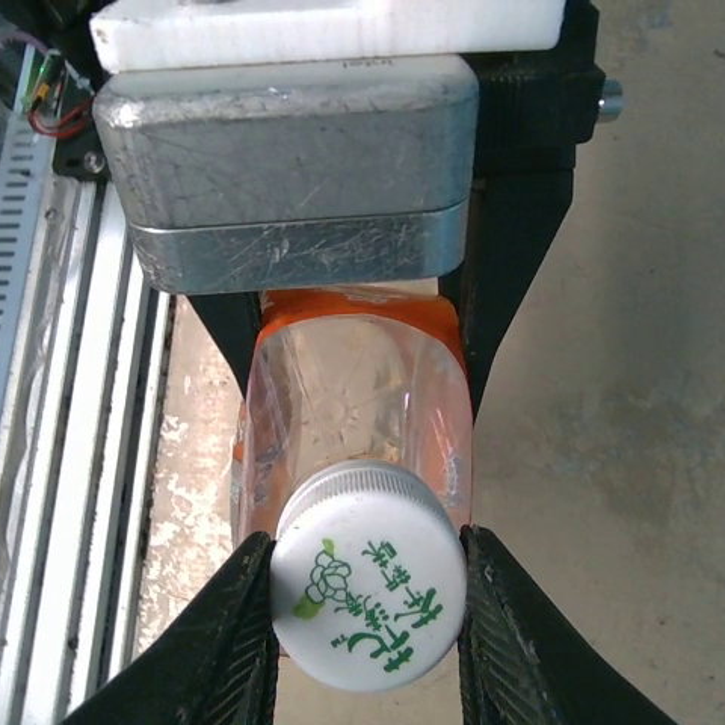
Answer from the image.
Operator: Give your best guess for how wide the white cap is.
[1] 56 mm
[2] 28 mm
[3] 14 mm
Robot: 2
Operator: Between the white cap and the metal rail, which is at greater depth?
[1] the metal rail
[2] the white cap
Robot: 1
